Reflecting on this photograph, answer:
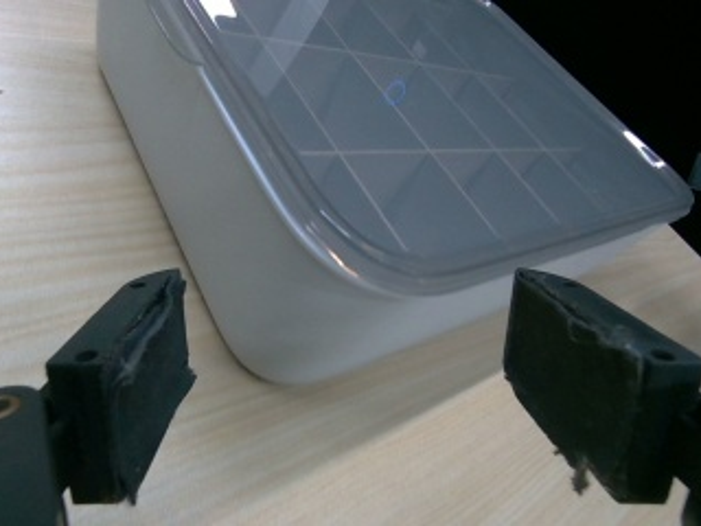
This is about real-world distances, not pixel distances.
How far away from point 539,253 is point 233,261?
0.363 feet

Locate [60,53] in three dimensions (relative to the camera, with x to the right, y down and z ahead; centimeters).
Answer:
(-15.2, -11.0, 23.5)

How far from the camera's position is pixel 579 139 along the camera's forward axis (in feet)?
1.054

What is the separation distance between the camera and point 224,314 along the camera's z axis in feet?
0.575

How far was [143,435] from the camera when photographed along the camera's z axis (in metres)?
0.074

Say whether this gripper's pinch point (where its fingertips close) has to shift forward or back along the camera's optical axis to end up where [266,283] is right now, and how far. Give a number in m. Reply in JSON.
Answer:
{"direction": "forward", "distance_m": 0.037}

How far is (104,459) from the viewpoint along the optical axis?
6.4 cm

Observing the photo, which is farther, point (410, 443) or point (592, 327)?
point (410, 443)

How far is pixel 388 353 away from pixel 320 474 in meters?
0.065

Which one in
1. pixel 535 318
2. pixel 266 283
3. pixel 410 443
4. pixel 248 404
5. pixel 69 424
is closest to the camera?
pixel 69 424

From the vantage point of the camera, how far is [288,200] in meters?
0.130

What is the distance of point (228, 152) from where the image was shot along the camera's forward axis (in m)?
0.151

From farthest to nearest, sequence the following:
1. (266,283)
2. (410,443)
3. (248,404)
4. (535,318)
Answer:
(410,443) → (248,404) → (266,283) → (535,318)

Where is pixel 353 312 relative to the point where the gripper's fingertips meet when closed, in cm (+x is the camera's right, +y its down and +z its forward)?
(0.1, 0.7, 2.9)

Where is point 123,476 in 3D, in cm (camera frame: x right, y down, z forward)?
(-3.3, 3.1, 6.6)

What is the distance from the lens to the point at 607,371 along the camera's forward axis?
0.075 m

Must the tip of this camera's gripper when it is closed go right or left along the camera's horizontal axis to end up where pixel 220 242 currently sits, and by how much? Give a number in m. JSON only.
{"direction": "left", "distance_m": 0.046}

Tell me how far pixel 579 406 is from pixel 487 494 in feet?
0.493

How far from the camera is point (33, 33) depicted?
23.4 cm

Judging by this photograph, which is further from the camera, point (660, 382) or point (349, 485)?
point (349, 485)

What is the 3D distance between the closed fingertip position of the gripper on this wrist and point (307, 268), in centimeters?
2.5

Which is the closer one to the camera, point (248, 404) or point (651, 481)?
point (651, 481)

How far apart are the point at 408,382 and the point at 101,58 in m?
0.217

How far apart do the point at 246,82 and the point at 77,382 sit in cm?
11.3

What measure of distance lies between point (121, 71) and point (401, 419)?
0.201m

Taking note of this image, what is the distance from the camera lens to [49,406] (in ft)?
0.206

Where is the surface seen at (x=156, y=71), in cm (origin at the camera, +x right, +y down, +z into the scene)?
(-7.6, -7.5, 18.0)
